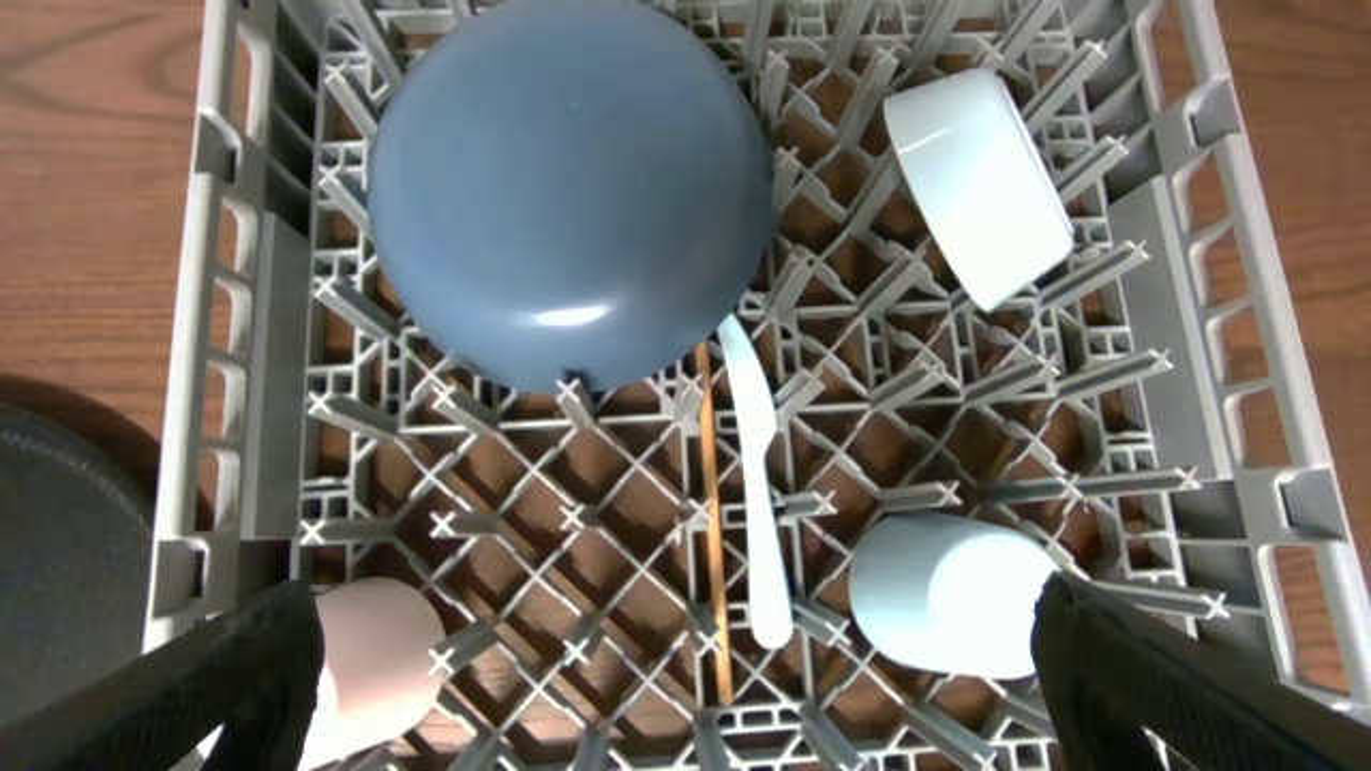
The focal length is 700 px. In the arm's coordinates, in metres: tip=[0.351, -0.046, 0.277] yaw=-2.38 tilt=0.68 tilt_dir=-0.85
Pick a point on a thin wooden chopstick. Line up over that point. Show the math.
Thin wooden chopstick: pixel (712, 568)
Spot straight below the gripper: (664, 581)
Gap right in the image ~ 0.025 m
Gap up in the image ~ 0.007 m
Image right, in the arm's axes = (cos(yaw), sin(yaw)) = (cos(-2.38), sin(-2.38)) = (-0.724, -0.690)
Image up, in the arm's axes = (-sin(yaw), cos(yaw)) = (0.690, -0.724)
Move = gap right * image right + gap up * image up = 0.025 * (-0.724, -0.690) + 0.007 * (0.690, -0.724) = (-0.013, -0.022) m
Target = tip + move = (0.351, -0.046) + (-0.013, -0.022) = (0.338, -0.068) m
Distance to move = sqrt((-0.013)**2 + (-0.022)**2) = 0.026 m
Lined up already (within 0.02 m)? 0.026 >= 0.02, so no
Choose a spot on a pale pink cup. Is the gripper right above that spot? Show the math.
Pale pink cup: pixel (369, 656)
Spot straight below the gripper: (664, 581)
Gap right in the image ~ -0.120 m
Gap up in the image ~ -0.029 m
Image right, in the arm's axes = (cos(yaw), sin(yaw)) = (cos(-2.38), sin(-2.38)) = (-0.724, -0.690)
Image up, in the arm's axes = (-sin(yaw), cos(yaw)) = (0.690, -0.724)
Move = gap right * image right + gap up * image up = -0.120 * (-0.724, -0.690) + (-0.029) * (0.690, -0.724) = (0.067, 0.104) m
Target = tip + move = (0.351, -0.046) + (0.067, 0.104) = (0.418, 0.058) m
Distance to move = sqrt(0.067**2 + 0.104**2) = 0.124 m
Lined up (within 0.02 m)? 0.124 >= 0.02, so no
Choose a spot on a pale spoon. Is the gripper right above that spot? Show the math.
Pale spoon: pixel (755, 504)
Spot straight below the gripper: (664, 581)
Gap right in the image ~ 0.046 m
Gap up in the image ~ 0.038 m
Image right, in the arm's axes = (cos(yaw), sin(yaw)) = (cos(-2.38), sin(-2.38)) = (-0.724, -0.690)
Image up, in the arm's axes = (-sin(yaw), cos(yaw)) = (0.690, -0.724)
Move = gap right * image right + gap up * image up = 0.046 * (-0.724, -0.690) + 0.038 * (0.690, -0.724) = (-0.007, -0.059) m
Target = tip + move = (0.351, -0.046) + (-0.007, -0.059) = (0.344, -0.105) m
Distance to move = sqrt((-0.007)**2 + (-0.059)**2) = 0.059 m
Lined up (within 0.02 m)? 0.059 >= 0.02, so no
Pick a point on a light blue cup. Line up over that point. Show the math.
Light blue cup: pixel (950, 596)
Spot straight below the gripper: (664, 581)
Gap right in the image ~ 0.110 m
Gap up in the image ~ -0.003 m
Image right, in the arm's axes = (cos(yaw), sin(yaw)) = (cos(-2.38), sin(-2.38)) = (-0.724, -0.690)
Image up, in the arm's axes = (-sin(yaw), cos(yaw)) = (0.690, -0.724)
Move = gap right * image right + gap up * image up = 0.110 * (-0.724, -0.690) + (-0.003) * (0.690, -0.724) = (-0.082, -0.074) m
Target = tip + move = (0.351, -0.046) + (-0.082, -0.074) = (0.269, -0.120) m
Distance to move = sqrt((-0.082)**2 + (-0.074)**2) = 0.110 m
Lined up already (within 0.02 m)? 0.110 >= 0.02, so no
